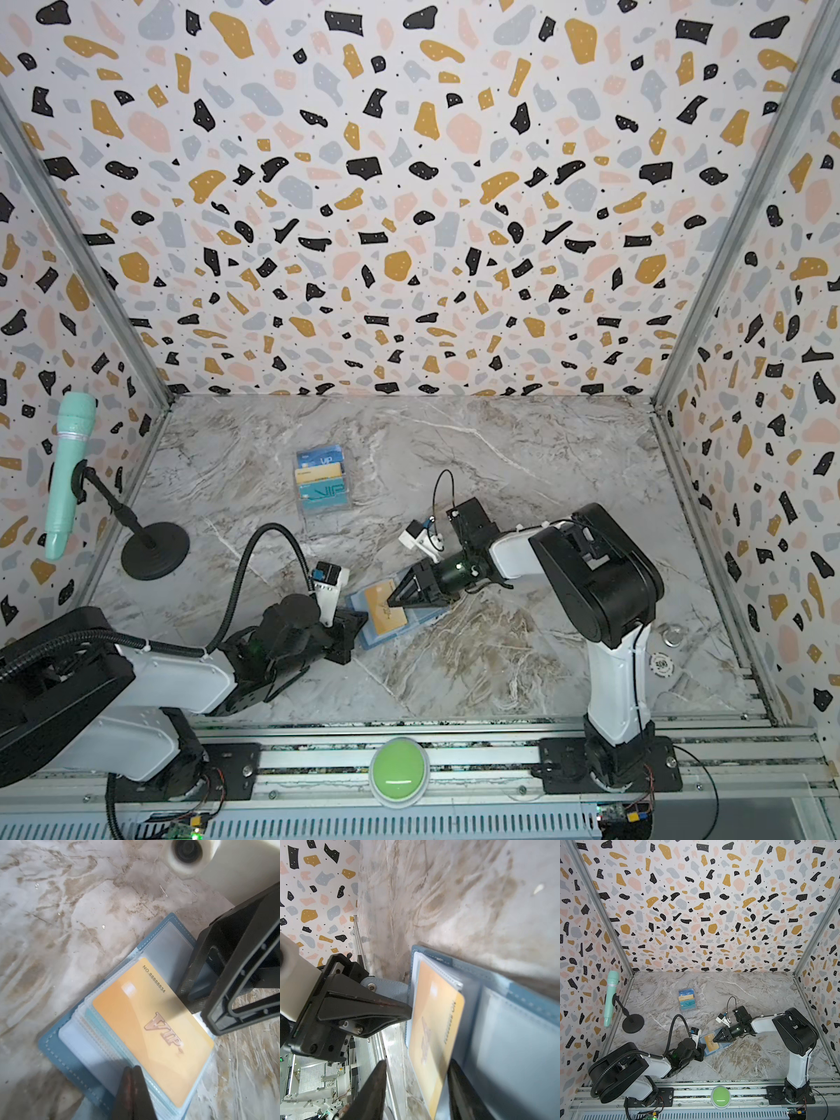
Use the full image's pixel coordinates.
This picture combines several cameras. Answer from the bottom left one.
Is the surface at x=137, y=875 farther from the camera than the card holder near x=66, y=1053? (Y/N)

Y.

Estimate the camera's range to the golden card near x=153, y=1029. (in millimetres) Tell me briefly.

Seen from the camera, the golden card near x=153, y=1029 lies at a depth of 107 mm.

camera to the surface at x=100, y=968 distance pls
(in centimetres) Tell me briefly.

The camera sees the surface at x=100, y=968 at a depth of 12 cm.

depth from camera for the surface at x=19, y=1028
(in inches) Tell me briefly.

The surface at x=19, y=1028 lies at roughly 3 in from the camera.

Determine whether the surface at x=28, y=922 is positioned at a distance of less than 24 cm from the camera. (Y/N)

Y.

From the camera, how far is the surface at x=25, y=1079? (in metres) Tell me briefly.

The depth of the surface at x=25, y=1079 is 0.08 m.

